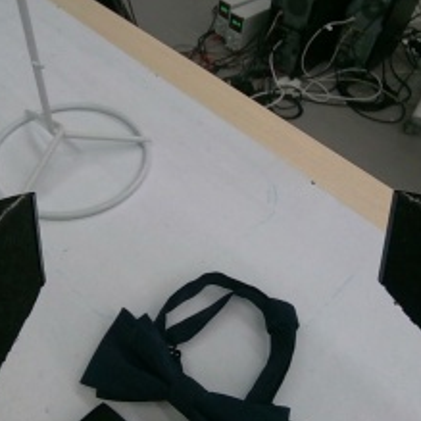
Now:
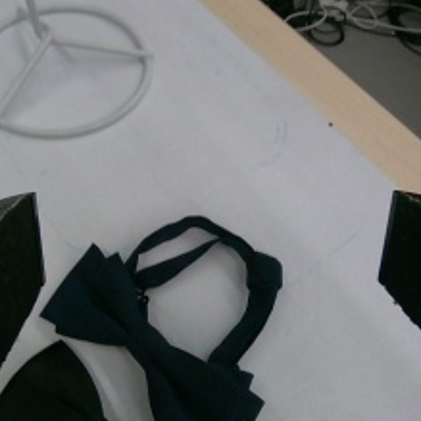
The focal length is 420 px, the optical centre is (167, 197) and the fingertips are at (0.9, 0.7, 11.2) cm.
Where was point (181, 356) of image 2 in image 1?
[221, 400]
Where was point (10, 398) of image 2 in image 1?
out of view
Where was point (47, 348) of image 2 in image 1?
[91, 412]
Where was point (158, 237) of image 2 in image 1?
[180, 295]
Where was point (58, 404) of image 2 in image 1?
out of view
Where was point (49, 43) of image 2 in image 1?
[60, 137]
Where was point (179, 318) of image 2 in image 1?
[211, 368]
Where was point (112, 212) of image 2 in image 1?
[134, 278]
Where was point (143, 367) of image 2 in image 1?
[186, 417]
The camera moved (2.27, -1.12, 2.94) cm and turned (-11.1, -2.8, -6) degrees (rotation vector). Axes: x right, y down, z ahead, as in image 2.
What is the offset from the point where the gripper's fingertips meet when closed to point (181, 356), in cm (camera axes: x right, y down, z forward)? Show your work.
In image 1: (221, 400)
Lens distortion: small
Without the rotation = (221, 400) rotated by (11.1, 2.8, 6) degrees = (221, 313)
Parallax in y = 313 - 356 = -43 px
Pixels from centre = 313 - 197 = 116 px
Depth = (focal length * move down - pixels from centre * move ahead) / parallax = (420 * (-1.12) - 116 * 2.94) / (-43) = (-470.4 - 341.04) / (-43) = -811.44 / (-43) = 18.9 cm
Right of the camera = (x - centre x) * depth / focal length = (181 - 167) * 18.9 / 420 = 0.6 cm
Down from the camera = (y - centre y) * depth / focal length = (356 - 197) * 18.9 / 420 = 7.2 cm
Offset = (right, down, depth) - fingertips = (0.6, 7.2, 18.9) - (0.9, 0.7, 11.2) = (-0.3, 6.5, 7.7) cm
Between the fingers? no
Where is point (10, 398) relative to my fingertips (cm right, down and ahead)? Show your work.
In image 1: out of view, so can't triangulate
Depth ≈ 18.8 cm
Right of the camera = (x - centre x) * depth / focal length = (10 - 167) * 18.8 / 420 = -7.0 cm
Down from the camera = (y - centre y) * depth / focal length = (398 - 197) * 18.8 / 420 = 9.0 cm
Offset = (right, down, depth) - fingertips = (-7.0, 9.0, 18.8) - (0.9, 0.7, 11.2) = (-7.9, 8.3, 7.6) cm
Between the fingers? no
